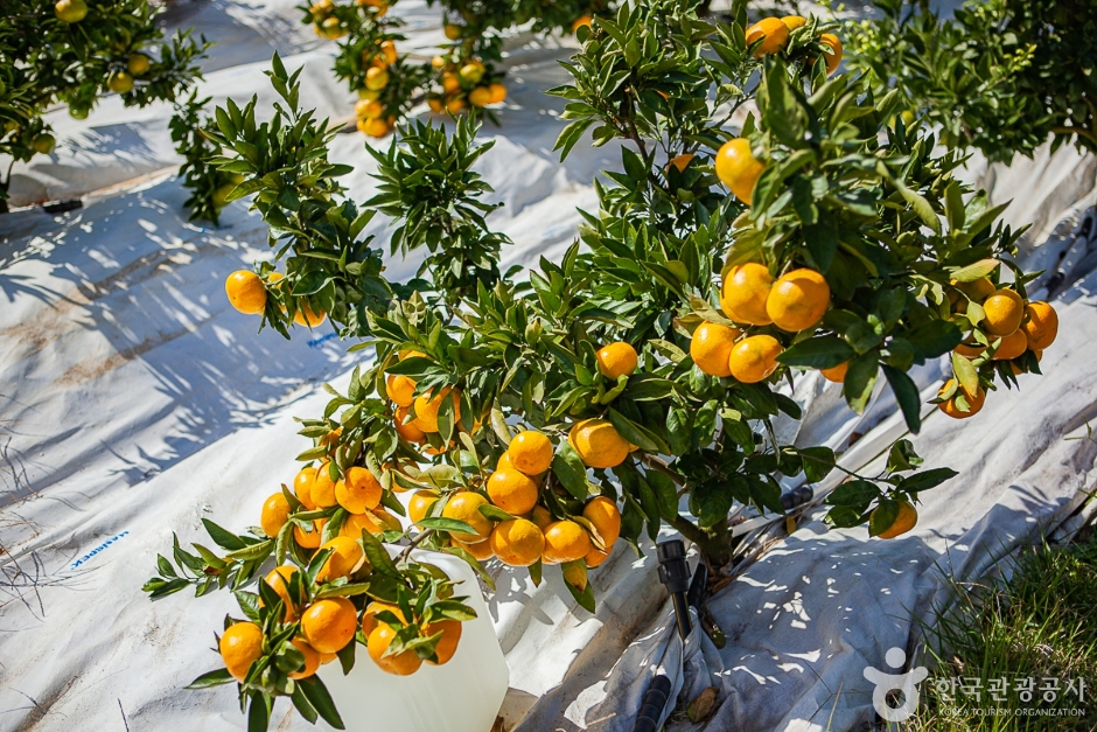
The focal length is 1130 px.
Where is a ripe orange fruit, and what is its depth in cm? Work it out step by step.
Position in the image: (798, 300)
Endpoints: (774, 321), (823, 278)
Span in the image = √((823 - 774)² + (321 - 278)²) = 65 px
Actual span ≈ 6.6 cm
Distance from the camera = focal length × actual span / span in the image = 1130 × 6.6 / 65 = 114.7 cm
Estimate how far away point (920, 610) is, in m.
1.618
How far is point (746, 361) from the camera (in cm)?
120.8
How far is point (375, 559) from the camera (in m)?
1.270
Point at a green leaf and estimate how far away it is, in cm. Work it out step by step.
Position in the image: (817, 353)
Endpoints: (777, 356), (853, 350)
Span in the image = √((853 - 777)² + (356 - 350)²) = 76 px
Actual span ≈ 7.9 cm
Distance from the camera = focal length × actual span / span in the image = 1130 × 7.9 / 76 = 117.5 cm
